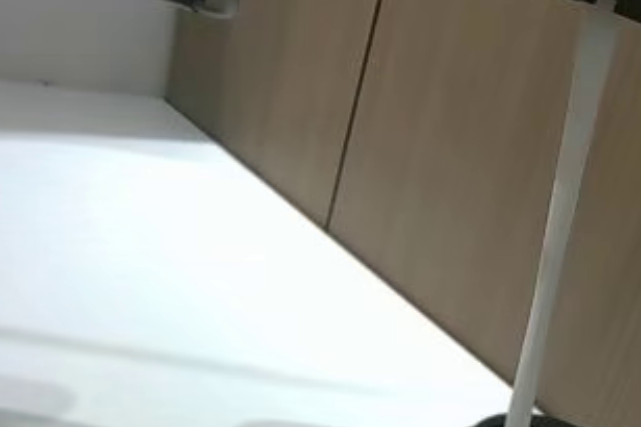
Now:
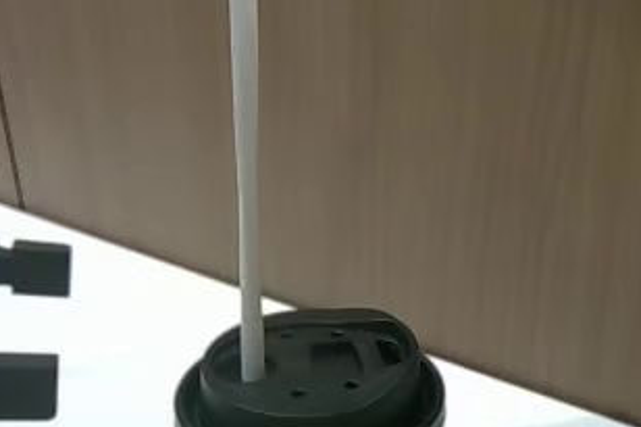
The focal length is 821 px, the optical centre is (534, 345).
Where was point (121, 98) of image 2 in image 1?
[442, 172]
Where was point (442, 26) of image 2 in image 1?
out of view
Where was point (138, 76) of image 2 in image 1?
[464, 159]
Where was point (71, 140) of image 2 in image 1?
[387, 190]
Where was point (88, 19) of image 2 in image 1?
[442, 103]
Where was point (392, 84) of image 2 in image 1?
out of view
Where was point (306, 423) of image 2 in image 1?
out of view
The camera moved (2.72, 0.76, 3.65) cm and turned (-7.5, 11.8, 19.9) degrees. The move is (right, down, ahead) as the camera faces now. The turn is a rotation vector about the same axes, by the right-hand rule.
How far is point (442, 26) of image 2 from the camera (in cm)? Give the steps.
Same point in image 1: out of view, so can't triangulate
Depth ≈ 41.7 cm
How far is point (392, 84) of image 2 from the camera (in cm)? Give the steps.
Same point in image 1: out of view, so can't triangulate
Depth ≈ 44.4 cm
